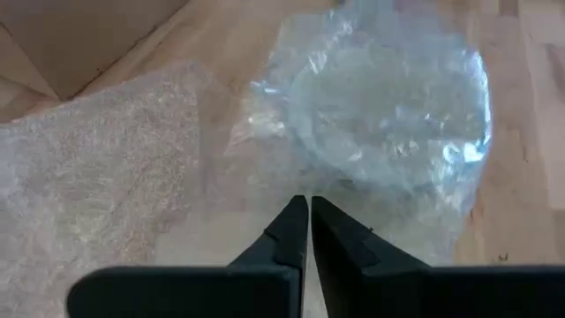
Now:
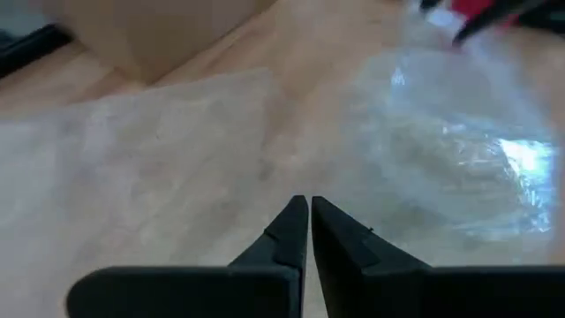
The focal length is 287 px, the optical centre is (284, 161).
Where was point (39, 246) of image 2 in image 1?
out of view
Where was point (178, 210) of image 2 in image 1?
[112, 232]
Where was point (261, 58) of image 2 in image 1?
[191, 49]
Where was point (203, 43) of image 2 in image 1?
[123, 42]
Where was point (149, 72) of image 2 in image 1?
[62, 83]
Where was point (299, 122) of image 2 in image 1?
[239, 110]
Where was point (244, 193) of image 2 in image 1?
[185, 198]
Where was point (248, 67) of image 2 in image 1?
[178, 61]
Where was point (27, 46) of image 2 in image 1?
out of view
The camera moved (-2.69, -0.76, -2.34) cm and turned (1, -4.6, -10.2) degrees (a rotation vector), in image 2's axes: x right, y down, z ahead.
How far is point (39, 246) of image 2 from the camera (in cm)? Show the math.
In image 1: out of view, so can't triangulate
Depth: about 21.9 cm
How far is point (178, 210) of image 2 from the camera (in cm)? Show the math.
In image 1: (112, 232)
Lens distortion: small
With the camera's turn undone = (112, 232) rotated by (-1, 4.6, 10.2) degrees = (132, 206)
Parallax in x = 132 - 178 = -46 px
Pixels from centre = 132 - 284 = -152 px
Depth = (focal length * move right - pixels from centre * move ahead) / parallax = (287 * (-2.69) - (-152) * (-2.34)) / (-46) = (-772.03 - 355.68) / (-46) = -1127.71 / (-46) = 24.5 cm
